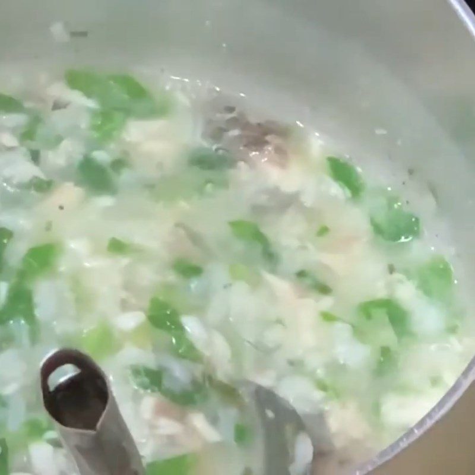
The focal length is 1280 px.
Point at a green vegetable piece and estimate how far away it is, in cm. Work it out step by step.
Location: (117, 93)
Edge pixels: (65, 75), (168, 111)
Apparent span = sqrt((168 - 65)**2 + (111 - 75)**2) = 109 px
Real span ~ 3.7 cm
Depth = focal length * real span / apparent span = 1280 * 3.7 / 109 = 43.4 cm
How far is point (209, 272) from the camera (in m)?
0.392
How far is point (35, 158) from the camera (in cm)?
41.5
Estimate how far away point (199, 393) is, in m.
0.368
